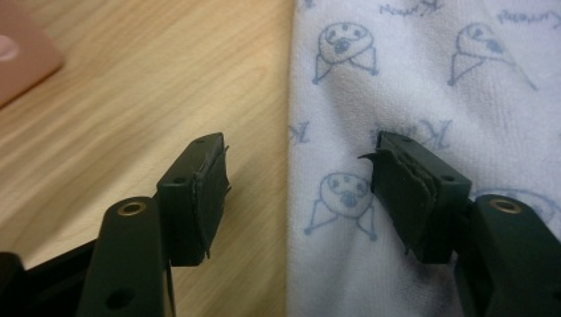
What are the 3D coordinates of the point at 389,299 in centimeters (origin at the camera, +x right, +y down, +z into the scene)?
(3.3, 4.3, 8.7)

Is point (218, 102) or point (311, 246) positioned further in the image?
point (218, 102)

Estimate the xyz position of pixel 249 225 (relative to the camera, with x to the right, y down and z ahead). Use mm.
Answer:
(-12, 25, 108)

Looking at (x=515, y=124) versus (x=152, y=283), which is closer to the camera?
(x=152, y=283)

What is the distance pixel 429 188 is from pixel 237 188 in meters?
0.068

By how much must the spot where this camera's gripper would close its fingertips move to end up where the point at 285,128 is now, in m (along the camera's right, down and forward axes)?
(-0.008, -0.015, 0.012)

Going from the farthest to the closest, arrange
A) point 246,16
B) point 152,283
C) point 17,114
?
point 246,16, point 17,114, point 152,283

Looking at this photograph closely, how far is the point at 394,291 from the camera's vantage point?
88mm

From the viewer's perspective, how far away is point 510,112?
10.0cm

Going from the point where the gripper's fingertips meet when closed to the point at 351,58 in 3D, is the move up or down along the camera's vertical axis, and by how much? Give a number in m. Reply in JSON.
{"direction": "up", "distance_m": 0.040}

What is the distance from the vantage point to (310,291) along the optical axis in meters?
0.088

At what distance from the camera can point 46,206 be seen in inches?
4.06

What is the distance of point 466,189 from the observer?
0.069 meters

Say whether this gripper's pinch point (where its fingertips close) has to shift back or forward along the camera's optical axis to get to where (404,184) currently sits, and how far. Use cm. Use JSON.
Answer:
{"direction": "back", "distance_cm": 2.9}

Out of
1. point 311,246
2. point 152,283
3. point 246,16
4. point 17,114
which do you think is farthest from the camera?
point 246,16

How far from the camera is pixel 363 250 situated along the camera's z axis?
9.3cm

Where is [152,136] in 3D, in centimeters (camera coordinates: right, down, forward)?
(-5.2, -0.9, 11.6)

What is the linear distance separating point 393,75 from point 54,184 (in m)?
0.132

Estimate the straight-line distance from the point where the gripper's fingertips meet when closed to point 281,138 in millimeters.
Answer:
18

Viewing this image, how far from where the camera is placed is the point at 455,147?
0.098 meters

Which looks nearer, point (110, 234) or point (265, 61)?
point (110, 234)

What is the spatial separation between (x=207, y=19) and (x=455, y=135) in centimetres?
12.2

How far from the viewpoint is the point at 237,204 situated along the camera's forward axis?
110mm

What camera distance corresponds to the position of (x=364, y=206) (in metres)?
0.097

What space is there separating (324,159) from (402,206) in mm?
30

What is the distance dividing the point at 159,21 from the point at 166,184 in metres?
0.104

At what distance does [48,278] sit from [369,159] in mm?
95
